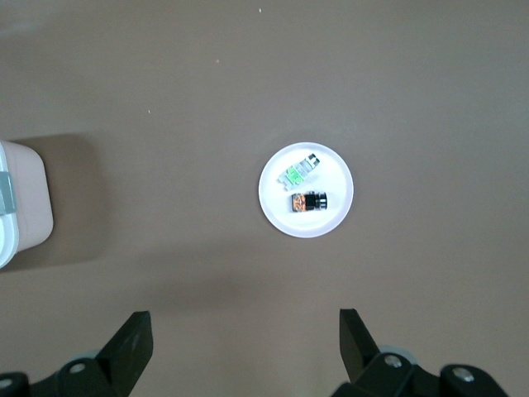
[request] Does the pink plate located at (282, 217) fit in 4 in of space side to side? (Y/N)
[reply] N
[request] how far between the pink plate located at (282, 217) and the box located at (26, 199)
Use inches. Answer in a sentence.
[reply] As the crow flies, the pink plate located at (282, 217) to the box located at (26, 199) is 18.0 in.
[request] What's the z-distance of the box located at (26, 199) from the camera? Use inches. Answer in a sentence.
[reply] The box located at (26, 199) lies at roughly 21.4 in from the camera.
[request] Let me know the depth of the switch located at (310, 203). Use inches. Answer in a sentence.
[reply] The camera sees the switch located at (310, 203) at a depth of 24.2 in.
